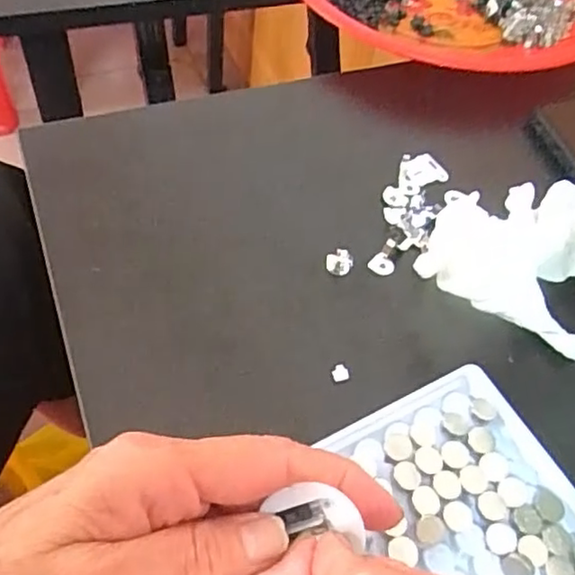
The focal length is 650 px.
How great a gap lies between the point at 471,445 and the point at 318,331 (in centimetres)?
8.4

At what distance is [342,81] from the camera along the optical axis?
1.349 ft

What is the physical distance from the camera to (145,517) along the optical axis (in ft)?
0.578

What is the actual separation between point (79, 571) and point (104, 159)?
235 millimetres

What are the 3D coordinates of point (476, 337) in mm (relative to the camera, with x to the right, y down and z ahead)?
(87, 23, 303)

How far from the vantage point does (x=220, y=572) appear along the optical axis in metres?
0.180

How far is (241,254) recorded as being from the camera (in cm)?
32.3

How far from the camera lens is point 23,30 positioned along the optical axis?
0.425 m

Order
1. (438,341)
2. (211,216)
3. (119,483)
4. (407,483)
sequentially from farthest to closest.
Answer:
(211,216) → (438,341) → (407,483) → (119,483)

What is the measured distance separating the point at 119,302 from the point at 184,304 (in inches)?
1.18

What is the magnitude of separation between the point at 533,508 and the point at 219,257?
17.7 centimetres

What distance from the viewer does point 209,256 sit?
32.0 centimetres

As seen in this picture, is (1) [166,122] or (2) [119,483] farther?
(1) [166,122]

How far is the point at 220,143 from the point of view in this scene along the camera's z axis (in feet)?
1.186

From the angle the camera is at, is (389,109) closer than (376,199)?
No

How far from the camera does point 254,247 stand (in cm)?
32.6

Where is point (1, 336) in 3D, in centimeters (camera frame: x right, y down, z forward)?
(-14.2, 2.5, 31.9)

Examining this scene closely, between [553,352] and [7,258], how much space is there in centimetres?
26.6

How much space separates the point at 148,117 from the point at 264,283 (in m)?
0.129

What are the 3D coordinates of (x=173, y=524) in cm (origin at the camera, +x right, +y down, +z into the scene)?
(-3.2, 6.7, 18.2)

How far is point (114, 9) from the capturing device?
433 millimetres

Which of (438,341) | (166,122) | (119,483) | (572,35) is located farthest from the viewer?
(572,35)

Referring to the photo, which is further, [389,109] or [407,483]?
[389,109]
